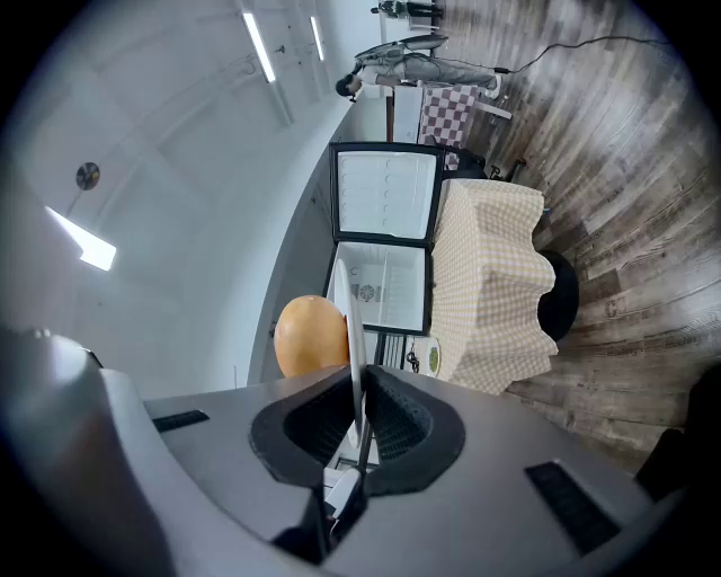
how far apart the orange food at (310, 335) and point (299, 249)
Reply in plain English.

As the crow flies, the orange food at (310, 335) to point (299, 249) is 3.454 metres.

